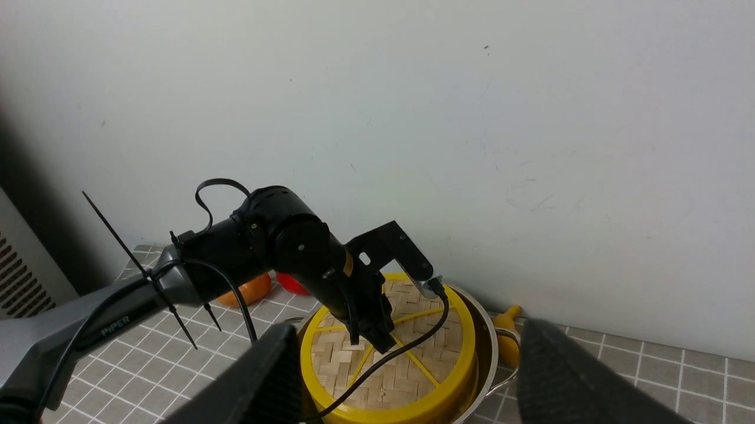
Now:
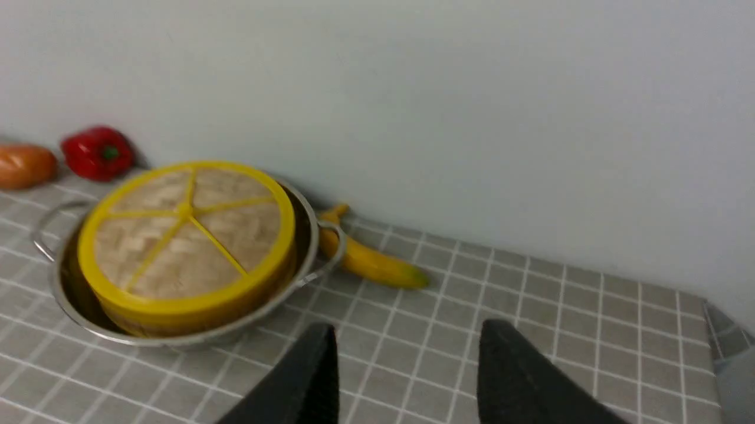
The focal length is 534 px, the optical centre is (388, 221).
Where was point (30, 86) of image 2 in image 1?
hidden
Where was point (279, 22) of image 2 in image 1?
[452, 157]
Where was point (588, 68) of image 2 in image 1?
out of view
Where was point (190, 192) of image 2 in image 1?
hidden
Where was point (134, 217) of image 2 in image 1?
[340, 332]
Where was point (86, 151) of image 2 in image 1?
hidden
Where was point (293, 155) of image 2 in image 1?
[467, 265]
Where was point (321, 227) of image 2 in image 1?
[498, 333]
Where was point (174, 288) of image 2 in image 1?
[378, 397]
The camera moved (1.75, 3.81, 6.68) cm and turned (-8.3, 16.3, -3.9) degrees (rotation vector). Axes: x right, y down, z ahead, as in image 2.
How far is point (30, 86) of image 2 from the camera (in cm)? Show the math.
In image 1: hidden, so can't triangulate
Depth by eye ≈ 75.7 cm
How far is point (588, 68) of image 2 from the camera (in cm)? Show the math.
In image 1: out of view, so can't triangulate
Depth by eye ≈ 51.9 cm
